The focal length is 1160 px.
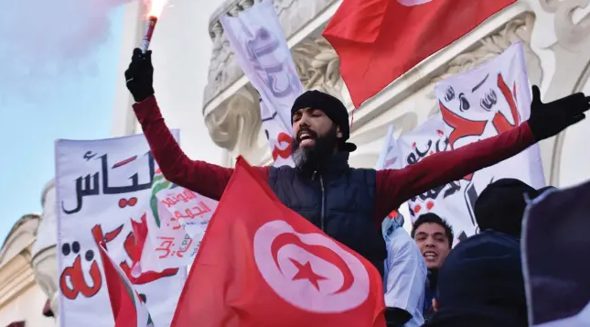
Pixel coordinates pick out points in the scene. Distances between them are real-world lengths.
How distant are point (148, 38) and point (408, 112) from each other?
5.45 metres

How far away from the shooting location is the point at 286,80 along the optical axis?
7209mm

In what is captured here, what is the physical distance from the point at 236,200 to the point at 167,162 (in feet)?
1.38

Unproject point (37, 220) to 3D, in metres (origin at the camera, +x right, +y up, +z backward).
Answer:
(-4.33, -0.95, -19.55)

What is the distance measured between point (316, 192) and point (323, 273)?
52 cm

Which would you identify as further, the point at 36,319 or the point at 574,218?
the point at 36,319

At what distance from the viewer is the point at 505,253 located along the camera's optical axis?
11.1 feet

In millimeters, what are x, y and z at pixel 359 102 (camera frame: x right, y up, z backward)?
(354, 334, -6343)

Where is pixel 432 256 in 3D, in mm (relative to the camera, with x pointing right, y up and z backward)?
(677, -456, -5749)

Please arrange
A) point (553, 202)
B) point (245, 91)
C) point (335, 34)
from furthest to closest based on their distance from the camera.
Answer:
1. point (245, 91)
2. point (335, 34)
3. point (553, 202)

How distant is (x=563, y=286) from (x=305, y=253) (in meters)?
1.16

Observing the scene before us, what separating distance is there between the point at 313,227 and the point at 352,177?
410 mm

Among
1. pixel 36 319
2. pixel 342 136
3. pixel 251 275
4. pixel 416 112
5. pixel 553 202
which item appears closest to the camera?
pixel 553 202

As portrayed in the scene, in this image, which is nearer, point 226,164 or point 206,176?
point 206,176

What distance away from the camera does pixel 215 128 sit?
12232 mm

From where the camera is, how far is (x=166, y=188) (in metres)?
7.75

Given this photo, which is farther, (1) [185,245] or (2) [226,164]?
(2) [226,164]

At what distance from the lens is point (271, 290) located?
3734 millimetres

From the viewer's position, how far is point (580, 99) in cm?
406

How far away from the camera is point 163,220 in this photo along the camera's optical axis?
783 centimetres

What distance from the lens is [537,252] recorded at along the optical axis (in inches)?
114

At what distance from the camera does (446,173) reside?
4.25 m

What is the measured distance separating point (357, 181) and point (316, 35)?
6.54 m
